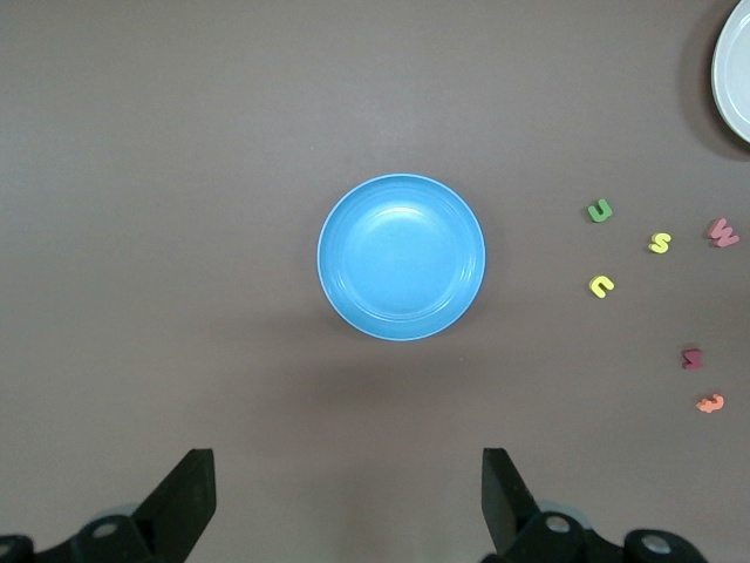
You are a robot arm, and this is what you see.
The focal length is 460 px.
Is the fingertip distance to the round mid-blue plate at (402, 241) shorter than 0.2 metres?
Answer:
no
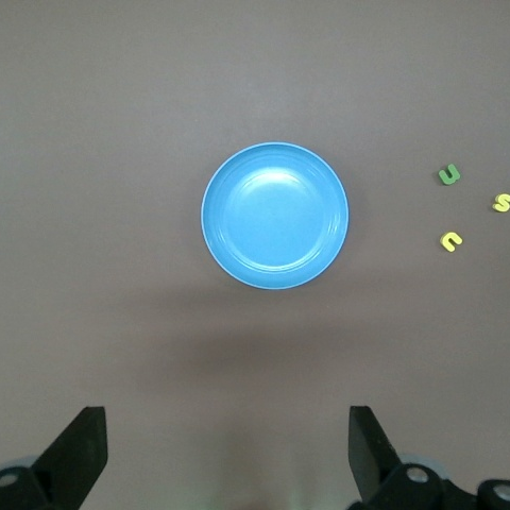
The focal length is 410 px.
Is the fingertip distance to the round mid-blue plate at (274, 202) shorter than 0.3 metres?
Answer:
no
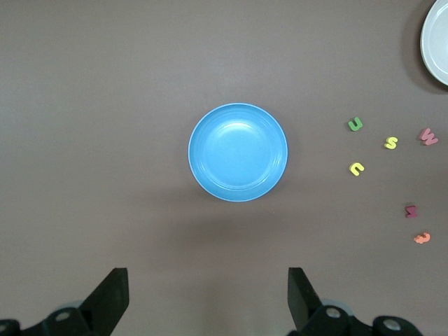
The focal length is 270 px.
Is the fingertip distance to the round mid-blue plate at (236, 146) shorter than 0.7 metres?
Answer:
yes
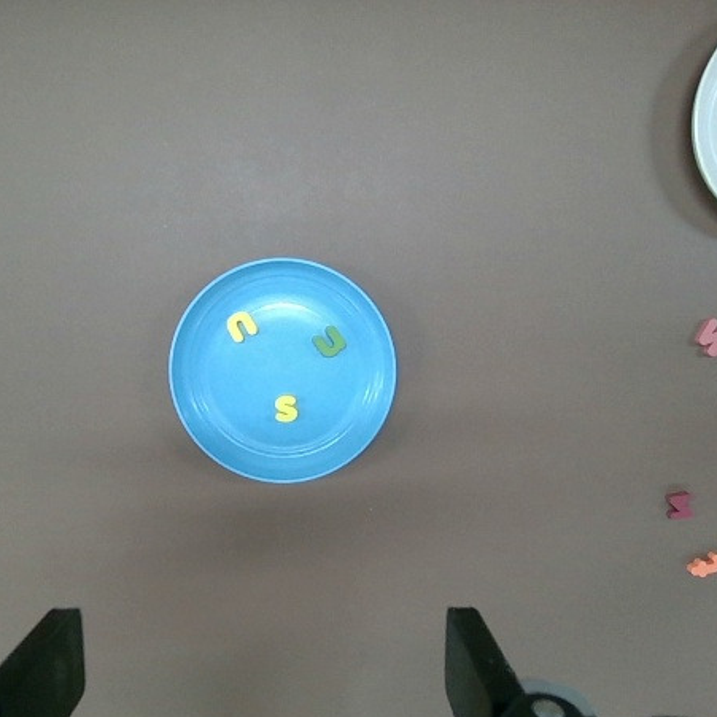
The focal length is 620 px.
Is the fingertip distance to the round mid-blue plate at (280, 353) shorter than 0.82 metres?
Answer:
yes
